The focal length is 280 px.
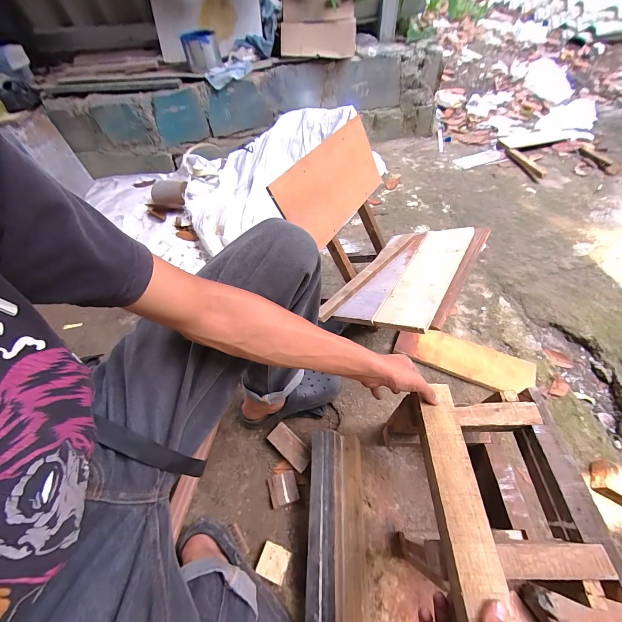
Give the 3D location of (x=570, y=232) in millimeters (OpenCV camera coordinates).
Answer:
(985, -297, 1044)

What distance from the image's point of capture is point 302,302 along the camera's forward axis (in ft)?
1.38

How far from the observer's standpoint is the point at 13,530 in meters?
0.20

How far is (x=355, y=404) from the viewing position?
0.72 metres

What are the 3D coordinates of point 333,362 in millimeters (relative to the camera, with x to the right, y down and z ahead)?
(31, 72, 384)

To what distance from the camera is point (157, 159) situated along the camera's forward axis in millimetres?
1352

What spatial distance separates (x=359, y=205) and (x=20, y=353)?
0.67 m

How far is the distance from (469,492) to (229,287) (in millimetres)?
420

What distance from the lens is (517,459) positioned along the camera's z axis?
0.63m

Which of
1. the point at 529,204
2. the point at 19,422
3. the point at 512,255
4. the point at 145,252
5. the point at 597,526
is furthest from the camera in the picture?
the point at 529,204

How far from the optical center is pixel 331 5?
123.2 cm

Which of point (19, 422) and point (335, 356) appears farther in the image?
point (335, 356)

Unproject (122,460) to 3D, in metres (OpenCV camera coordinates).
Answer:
(-0.229, 0.182, 0.336)

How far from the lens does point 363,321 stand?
616mm

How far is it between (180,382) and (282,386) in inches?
9.73

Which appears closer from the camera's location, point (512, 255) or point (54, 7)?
point (512, 255)

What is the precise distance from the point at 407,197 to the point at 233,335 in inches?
47.05

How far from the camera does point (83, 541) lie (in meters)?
0.29

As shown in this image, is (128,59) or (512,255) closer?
(512,255)

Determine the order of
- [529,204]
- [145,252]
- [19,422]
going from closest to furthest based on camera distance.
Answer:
[19,422] < [145,252] < [529,204]

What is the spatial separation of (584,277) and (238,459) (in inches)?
47.62

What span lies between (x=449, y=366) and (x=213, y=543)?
66.3 centimetres

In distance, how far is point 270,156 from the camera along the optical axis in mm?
1318
